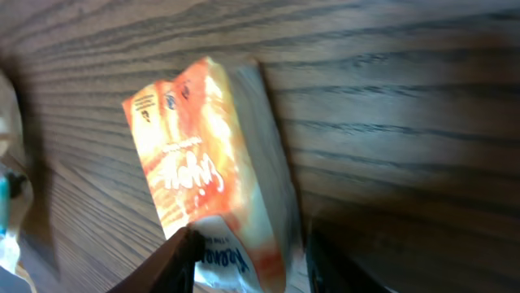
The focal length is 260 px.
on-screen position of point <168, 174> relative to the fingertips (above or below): Above
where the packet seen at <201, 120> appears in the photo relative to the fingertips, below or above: Above
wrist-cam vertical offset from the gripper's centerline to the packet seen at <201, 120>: 4.6 centimetres up
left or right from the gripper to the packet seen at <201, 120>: Left
